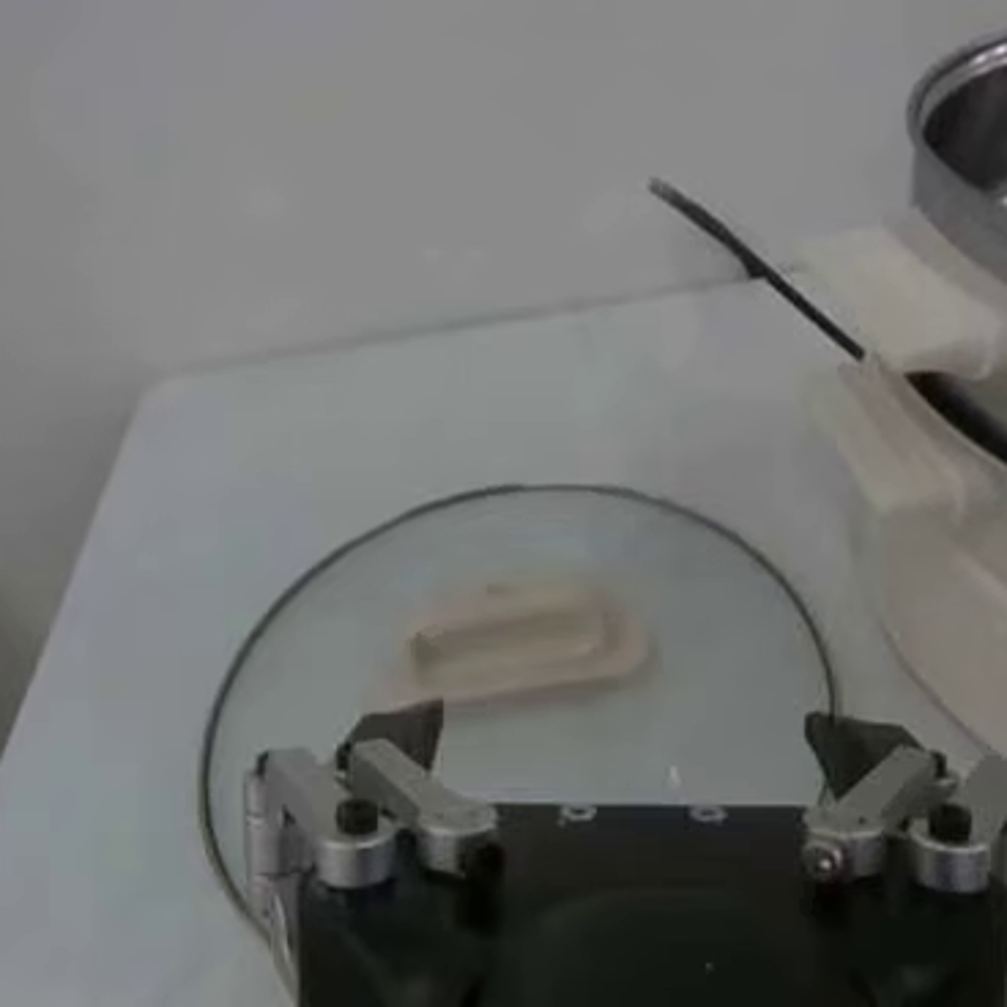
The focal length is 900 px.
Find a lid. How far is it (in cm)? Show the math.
Position in the image: (524, 660)
Edge pixels: (218, 702), (812, 624)
Apparent size = √((812 - 218)² + (702 - 624)²) = 599 px
True size ≈ 28.1 cm
Distance = focal length × true size / apparent size = 900 × 28.1 / 599 = 42.2 cm
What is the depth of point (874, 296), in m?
0.290
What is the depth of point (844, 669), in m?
0.411
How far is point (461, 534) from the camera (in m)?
0.488
